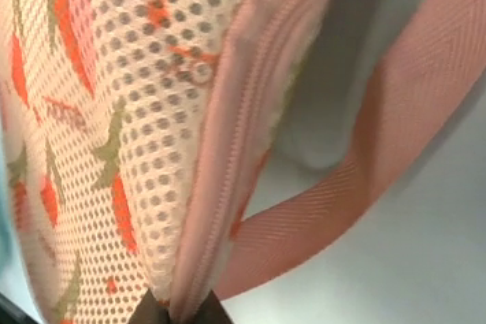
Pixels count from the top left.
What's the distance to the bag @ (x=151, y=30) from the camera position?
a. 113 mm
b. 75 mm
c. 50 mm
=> a
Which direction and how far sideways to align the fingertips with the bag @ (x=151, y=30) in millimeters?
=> 6 mm to the left
